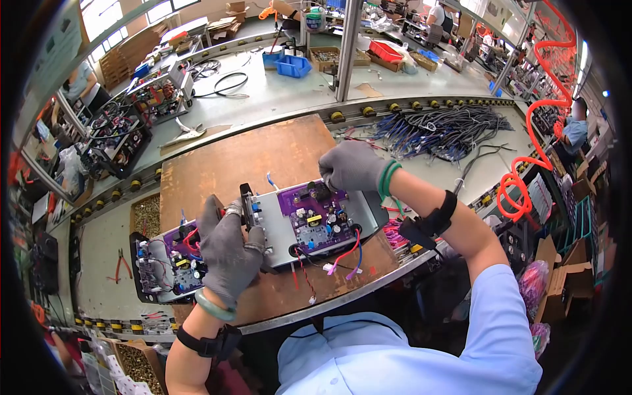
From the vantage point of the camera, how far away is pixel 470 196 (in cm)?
65.5

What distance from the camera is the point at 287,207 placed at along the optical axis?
382 mm

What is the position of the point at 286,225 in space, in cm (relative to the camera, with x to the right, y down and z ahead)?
(-5.0, 6.4, 37.8)

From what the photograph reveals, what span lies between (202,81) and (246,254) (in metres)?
1.032

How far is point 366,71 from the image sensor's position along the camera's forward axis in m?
0.889

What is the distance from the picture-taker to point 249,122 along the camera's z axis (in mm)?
679

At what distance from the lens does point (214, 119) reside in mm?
688

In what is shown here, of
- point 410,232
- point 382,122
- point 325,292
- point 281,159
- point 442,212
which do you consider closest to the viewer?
point 442,212

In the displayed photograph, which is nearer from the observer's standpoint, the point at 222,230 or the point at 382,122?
the point at 222,230

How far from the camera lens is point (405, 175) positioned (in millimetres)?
270

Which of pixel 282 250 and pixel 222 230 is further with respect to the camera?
pixel 282 250

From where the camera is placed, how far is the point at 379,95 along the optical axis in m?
0.790

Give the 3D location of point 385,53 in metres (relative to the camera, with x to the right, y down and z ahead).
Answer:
(0.397, -0.767, 0.865)

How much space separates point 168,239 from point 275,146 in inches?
16.83

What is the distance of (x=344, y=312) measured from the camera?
3.383ft

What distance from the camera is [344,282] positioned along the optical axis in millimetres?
450

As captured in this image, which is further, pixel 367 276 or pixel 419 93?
pixel 419 93

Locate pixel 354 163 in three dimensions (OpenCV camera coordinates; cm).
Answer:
(6.1, -4.3, 29.1)

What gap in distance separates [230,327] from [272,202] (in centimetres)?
25.7

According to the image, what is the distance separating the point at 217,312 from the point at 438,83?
1.469m

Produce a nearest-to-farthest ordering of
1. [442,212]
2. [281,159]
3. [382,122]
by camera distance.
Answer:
1. [442,212]
2. [281,159]
3. [382,122]

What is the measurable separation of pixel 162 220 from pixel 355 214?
0.587 meters

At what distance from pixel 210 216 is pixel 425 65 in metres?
1.442
